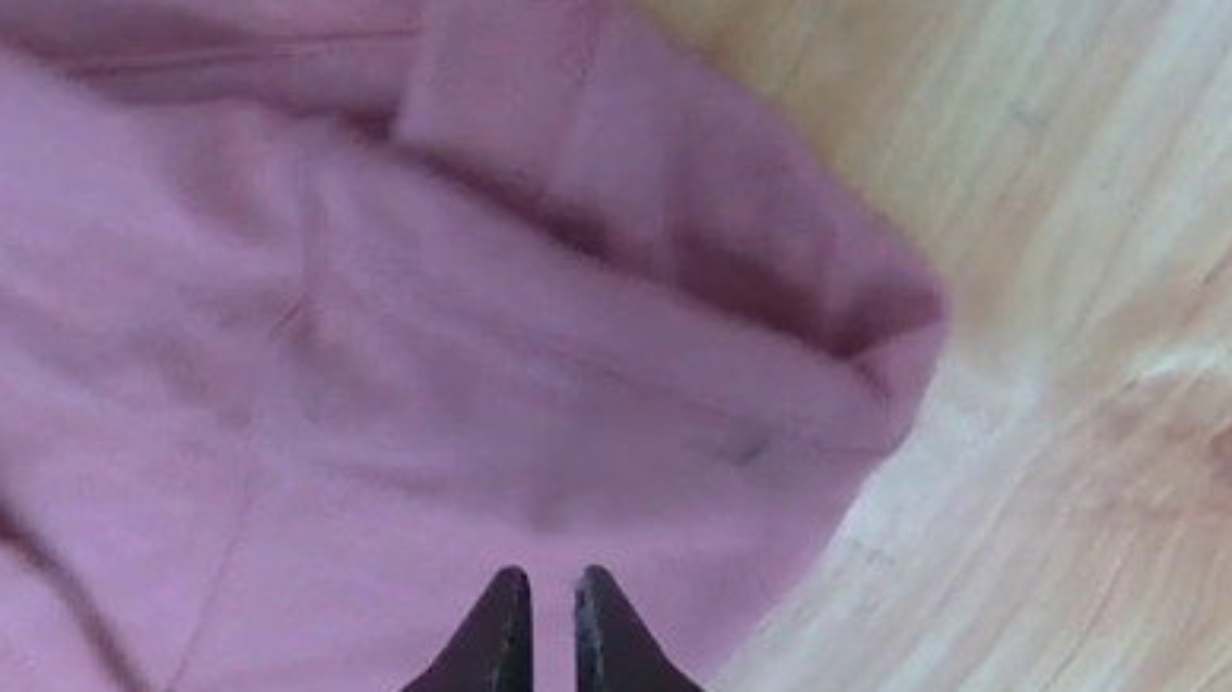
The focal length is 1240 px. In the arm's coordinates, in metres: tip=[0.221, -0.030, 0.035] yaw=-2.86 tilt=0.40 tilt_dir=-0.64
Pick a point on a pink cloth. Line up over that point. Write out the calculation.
Pink cloth: at (319, 268)
Where the gripper would land: (588, 525)
Offset right in the picture ≈ -0.034 m
Offset up in the picture ≈ 0.034 m
Picture right, in the arm's axes = (cos(yaw), sin(yaw)) = (cos(-2.86), sin(-2.86)) = (-0.961, -0.278)
Picture up, in the arm's axes = (-sin(yaw), cos(yaw)) = (0.278, -0.961)
Move = offset right * picture right + offset up * picture up = -0.034 * (-0.961, -0.278) + 0.034 * (0.278, -0.961) = (0.042, -0.023) m
New position = tip + move = (0.221, -0.030) + (0.042, -0.023) = (0.263, -0.053) m
Distance to move = sqrt(0.042^2 + (-0.023)^2) = 0.048 m
Lined up already (within 0.02 m)? 0.048 >= 0.02, so no
